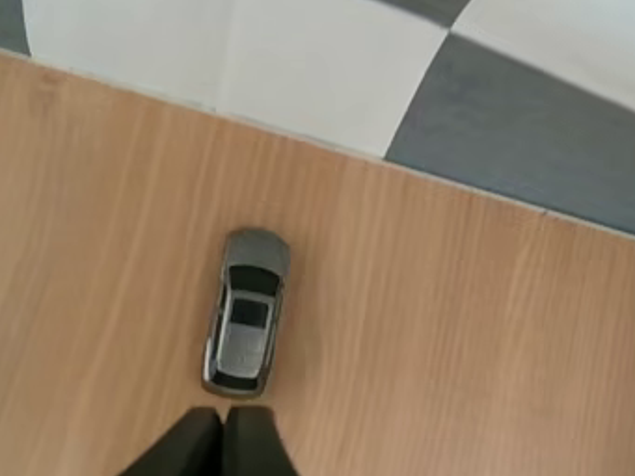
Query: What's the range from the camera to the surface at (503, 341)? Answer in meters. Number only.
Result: 0.313
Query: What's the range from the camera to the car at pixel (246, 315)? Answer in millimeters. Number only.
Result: 274
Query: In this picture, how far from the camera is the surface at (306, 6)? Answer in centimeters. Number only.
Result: 25.7
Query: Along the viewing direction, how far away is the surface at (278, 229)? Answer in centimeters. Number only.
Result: 30.6
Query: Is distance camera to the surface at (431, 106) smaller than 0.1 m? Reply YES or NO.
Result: NO
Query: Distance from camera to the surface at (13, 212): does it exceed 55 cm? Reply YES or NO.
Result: NO
